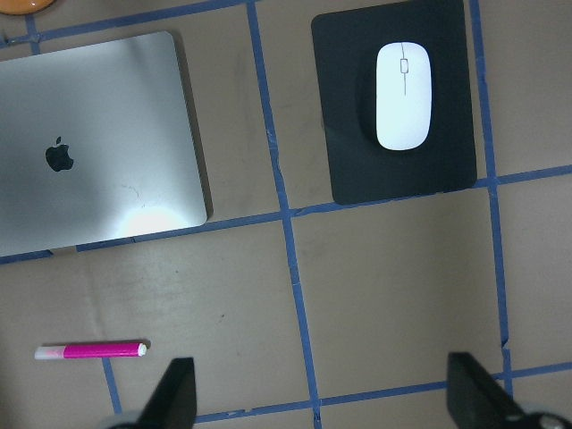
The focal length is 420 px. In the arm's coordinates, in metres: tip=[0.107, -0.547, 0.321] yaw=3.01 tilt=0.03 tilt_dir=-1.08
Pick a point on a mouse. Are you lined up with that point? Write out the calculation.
Mouse: at (402, 95)
Spot straight below the gripper: (304, 240)
Gap right in the picture ≈ 0.106 m
Gap up in the picture ≈ 0.156 m
Picture right, in the arm's axes = (cos(yaw), sin(yaw)) = (cos(3.01), sin(3.01)) = (-0.991, 0.131)
Picture up, in the arm's axes = (-sin(yaw), cos(yaw)) = (-0.131, -0.991)
Move = gap right · picture right + gap up · picture up = 0.106 · (-0.991, 0.131) + 0.156 · (-0.131, -0.991) = (-0.125, -0.141) m
New position = tip + move = (0.107, -0.547) + (-0.125, -0.141) = (-0.018, -0.688) m
Distance to move = √((-0.125)² + (-0.141)²) = 0.188 m
Lined up (within 0.02 m)? 0.188 ≥ 0.02, so no
